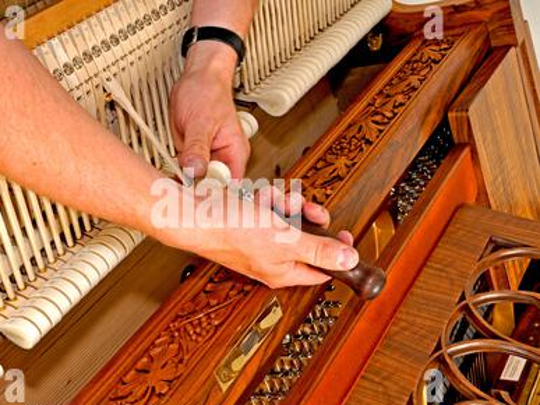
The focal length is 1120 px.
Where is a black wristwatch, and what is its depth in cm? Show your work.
Position in the image: (214, 37)
Endpoints: (184, 35), (244, 43)
Size in the image = √((244 − 184)² + (43 − 35)²) = 61 px
Actual size ≈ 6.0 cm
Depth = focal length × actual size ÷ size in the image = 1120 × 6.0 ÷ 61 = 110.2 cm
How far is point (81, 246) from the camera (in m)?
1.045
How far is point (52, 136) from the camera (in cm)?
83.9
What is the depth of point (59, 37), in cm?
100.7
